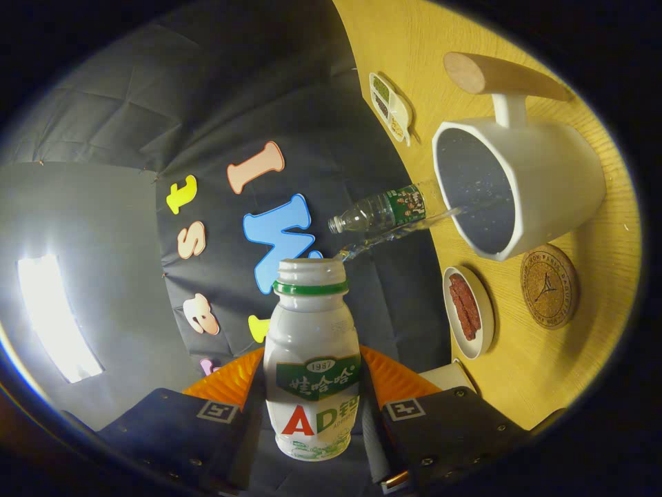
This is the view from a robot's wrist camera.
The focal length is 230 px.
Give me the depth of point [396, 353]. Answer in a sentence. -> In this image, the depth of point [396, 353] is roughly 63.6 centimetres.
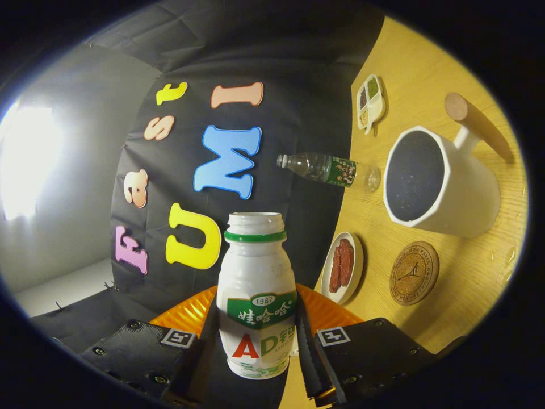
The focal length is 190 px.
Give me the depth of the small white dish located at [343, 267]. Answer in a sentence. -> In this image, the depth of the small white dish located at [343, 267] is roughly 32.3 centimetres.
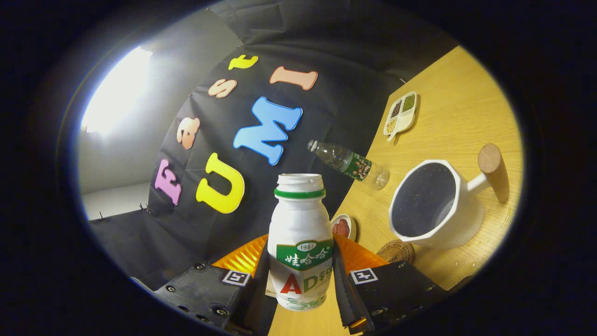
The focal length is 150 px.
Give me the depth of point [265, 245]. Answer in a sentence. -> In this image, the depth of point [265, 245] is roughly 10.9 centimetres.
